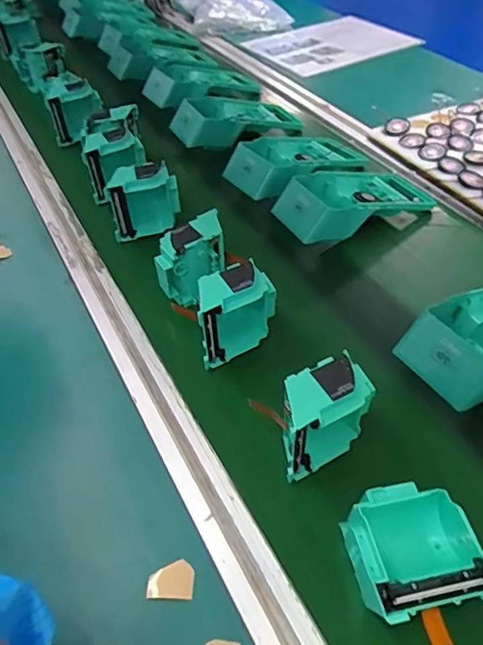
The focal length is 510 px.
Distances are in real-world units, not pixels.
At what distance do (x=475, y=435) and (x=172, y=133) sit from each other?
561mm

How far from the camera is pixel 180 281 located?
1.627 ft

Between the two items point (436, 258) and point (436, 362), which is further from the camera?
point (436, 258)

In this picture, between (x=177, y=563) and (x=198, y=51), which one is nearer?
(x=177, y=563)

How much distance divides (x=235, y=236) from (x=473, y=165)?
0.314m

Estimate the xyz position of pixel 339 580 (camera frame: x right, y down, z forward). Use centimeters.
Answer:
(6.5, 17.2, 33.8)

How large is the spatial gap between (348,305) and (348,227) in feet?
0.323

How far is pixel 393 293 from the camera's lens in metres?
0.537

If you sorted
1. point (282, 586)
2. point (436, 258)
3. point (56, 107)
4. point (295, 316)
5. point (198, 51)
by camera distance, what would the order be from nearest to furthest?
point (282, 586), point (295, 316), point (436, 258), point (56, 107), point (198, 51)

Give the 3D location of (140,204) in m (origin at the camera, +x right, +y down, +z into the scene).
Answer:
(-0.115, -0.134, 0.578)

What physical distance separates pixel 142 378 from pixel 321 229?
0.816 ft

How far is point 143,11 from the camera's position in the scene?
115.0 cm

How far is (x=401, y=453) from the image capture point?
406mm

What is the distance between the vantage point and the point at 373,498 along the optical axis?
340mm

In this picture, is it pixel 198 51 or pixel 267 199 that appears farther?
pixel 198 51

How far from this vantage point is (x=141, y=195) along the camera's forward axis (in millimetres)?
567

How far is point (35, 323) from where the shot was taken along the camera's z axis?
528 millimetres

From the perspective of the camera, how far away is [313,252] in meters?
0.554

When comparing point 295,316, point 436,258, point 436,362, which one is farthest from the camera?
point 436,258

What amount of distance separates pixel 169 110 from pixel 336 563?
2.141ft

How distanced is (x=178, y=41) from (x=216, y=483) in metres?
0.926

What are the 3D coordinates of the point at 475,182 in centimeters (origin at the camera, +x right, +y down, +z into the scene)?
(28.4, -17.0, 61.6)

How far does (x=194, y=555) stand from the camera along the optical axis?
0.340 m
